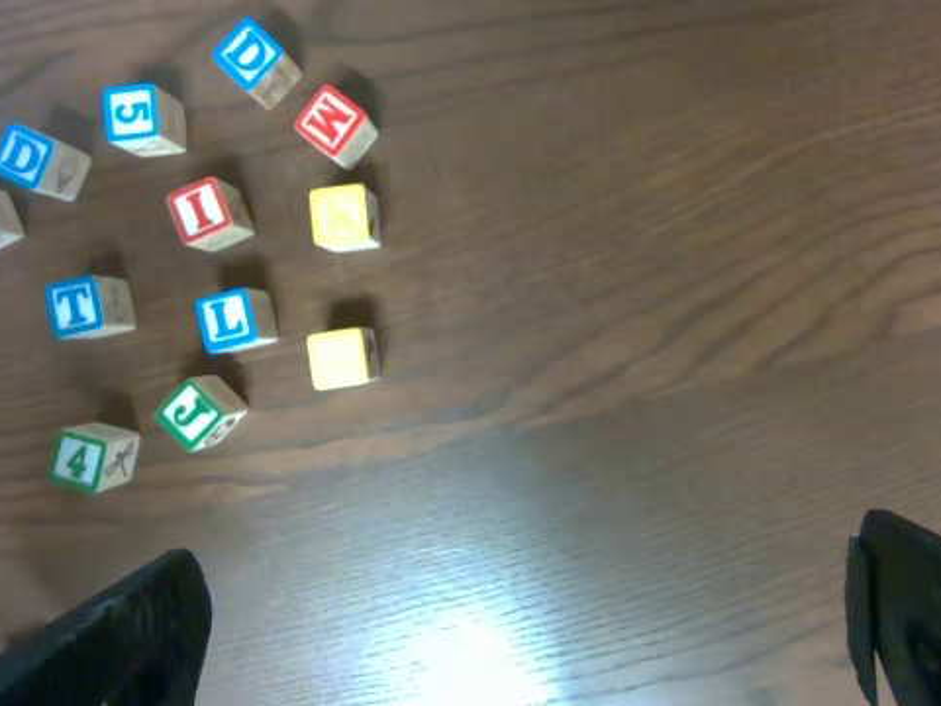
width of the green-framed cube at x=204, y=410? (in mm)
38 mm.
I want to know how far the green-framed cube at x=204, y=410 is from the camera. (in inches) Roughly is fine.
14 in.
